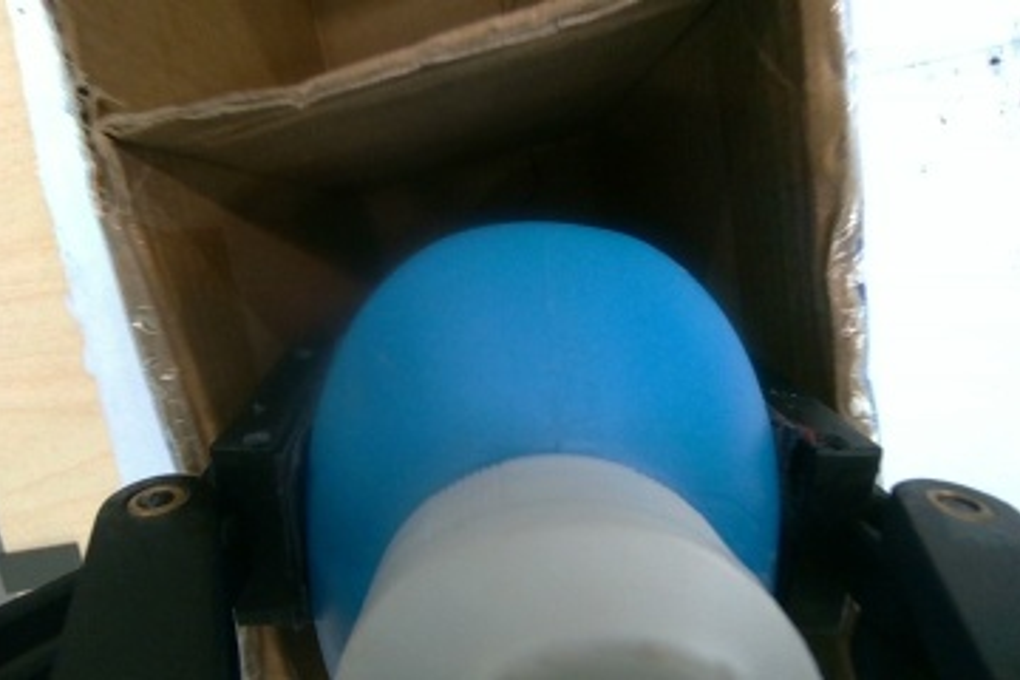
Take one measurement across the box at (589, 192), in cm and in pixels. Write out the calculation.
True size: about 10.0 cm
Edge pixels: (110, 236), (849, 169)
Size in pixels = sqrt((849 - 110)^2 + (236 - 169)^2) = 742 px
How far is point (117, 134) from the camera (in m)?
0.08
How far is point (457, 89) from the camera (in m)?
0.10
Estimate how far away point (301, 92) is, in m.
0.08
